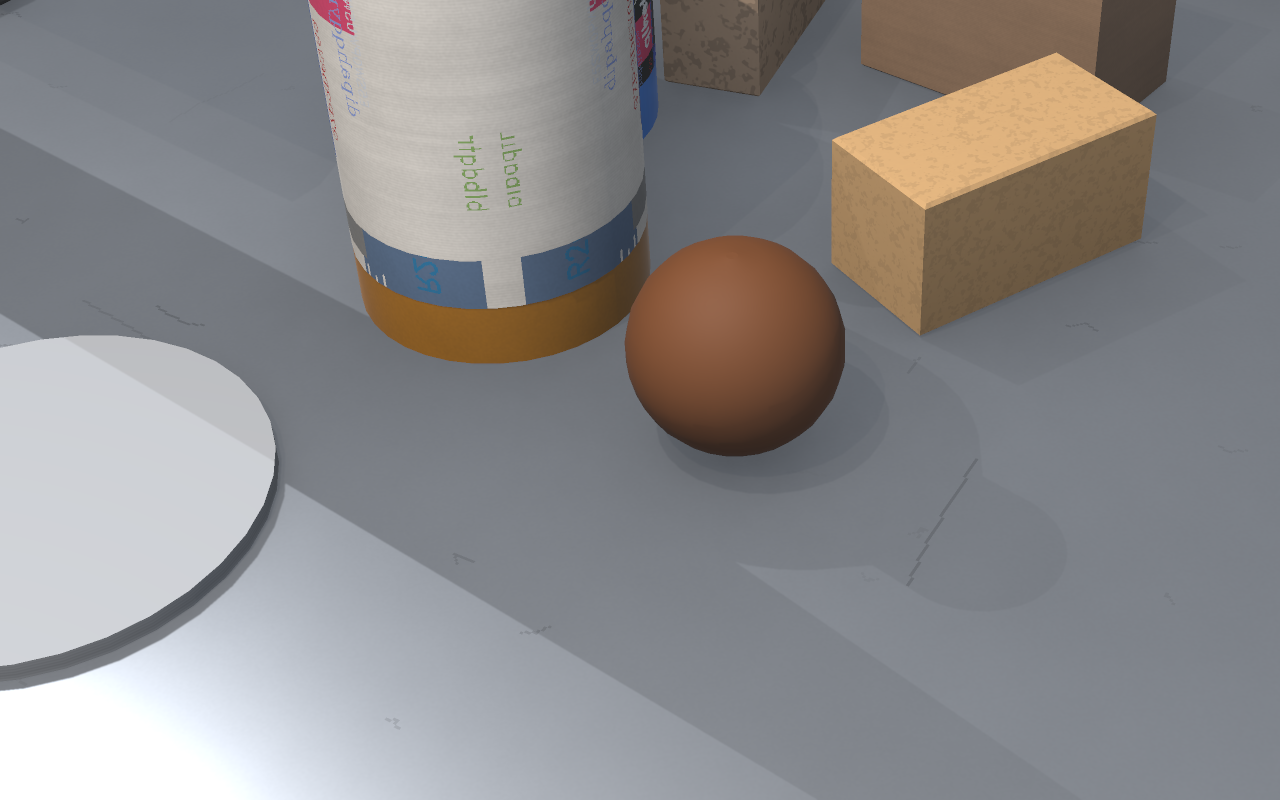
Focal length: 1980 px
Guess how far the ball near (735,345) is from the lens. around 37.4 centimeters
What depth does the camera see pixel (486,295) at? around 41.9 centimeters
Judging from the image, how far is the ball near (735,345) from the box near (989,190)? around 7.7 centimeters
What's the distance to pixel (1109,249) from the camera position? around 44.8 centimeters
From where the camera stands, is pixel (375,107) or pixel (663,158) closer? pixel (375,107)
Checking: how far is the box near (989,190) from my camera right now? around 41.6 centimeters
Could you estimate how far pixel (213,503) is from the camera? around 39.5 centimeters
How far are pixel (96,615) and pixel (486,295) from each other? around 10.5 centimeters
